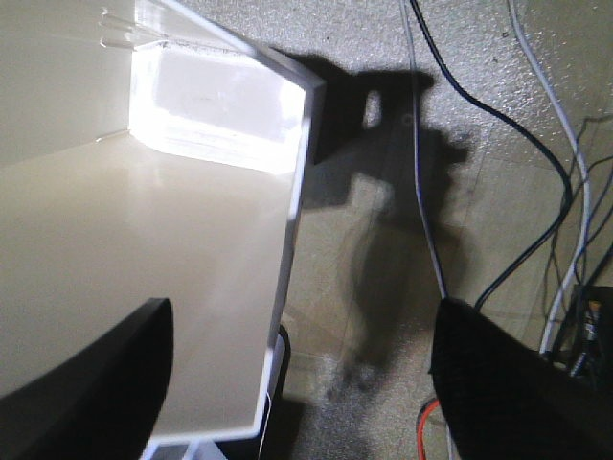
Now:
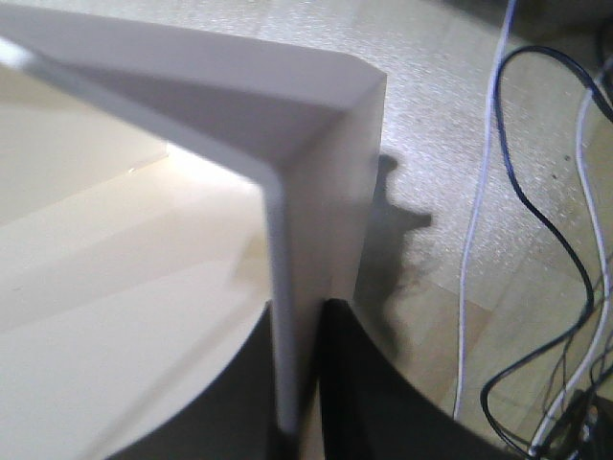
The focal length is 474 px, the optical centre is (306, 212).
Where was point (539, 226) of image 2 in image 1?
[492, 121]
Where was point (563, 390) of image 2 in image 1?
[560, 289]
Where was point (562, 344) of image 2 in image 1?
[549, 241]
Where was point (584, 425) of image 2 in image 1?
[587, 324]
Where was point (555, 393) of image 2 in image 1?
[552, 294]
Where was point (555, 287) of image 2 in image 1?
[525, 183]
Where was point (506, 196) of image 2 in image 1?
[447, 98]
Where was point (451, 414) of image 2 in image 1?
hidden
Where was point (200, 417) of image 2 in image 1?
on the gripper
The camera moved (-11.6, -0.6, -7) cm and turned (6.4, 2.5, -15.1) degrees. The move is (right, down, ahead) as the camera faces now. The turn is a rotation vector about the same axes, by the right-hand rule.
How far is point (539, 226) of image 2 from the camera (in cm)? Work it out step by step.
Match in image 1: (492, 121)
Lens distortion: small
Without the rotation = (492, 121) rotated by (-6.4, -2.5, 15.1) degrees = (477, 223)
Disparity in x = 477 - 539 = -62 px
Pixels from centre = 477 - 306 = 171 px
Depth = (focal length * move right - pixels from centre * move ahead) / disparity = (474 * (-11.6) - 171 * (-7)) / (-62) = (-5498.4 - (-1197)) / (-62) = -4301.4 / (-62) = 69.4 cm
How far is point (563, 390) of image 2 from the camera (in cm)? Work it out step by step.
Match in image 1: (560, 289)
Lens distortion: small
Without the rotation = (560, 289) rotated by (-6.4, -2.5, 15.1) degrees = (506, 404)
Disparity in x = 506 - 563 = -57 px
Pixels from centre = 506 - 306 = 200 px
Depth = (focal length * move right - pixels from centre * move ahead) / disparity = (474 * (-11.6) - 200 * (-7)) / (-57) = (-5498.4 - (-1400)) / (-57) = -4098.4 / (-57) = 71.9 cm
